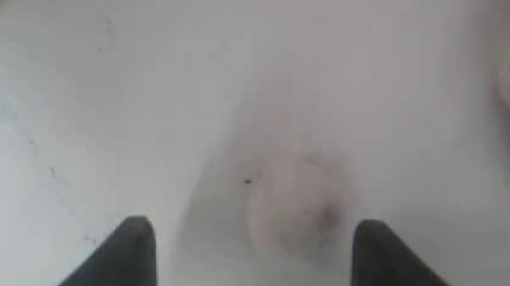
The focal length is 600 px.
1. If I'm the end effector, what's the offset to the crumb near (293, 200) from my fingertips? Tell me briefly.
1.0 cm right, 0.5 cm up and 1.6 cm forward.
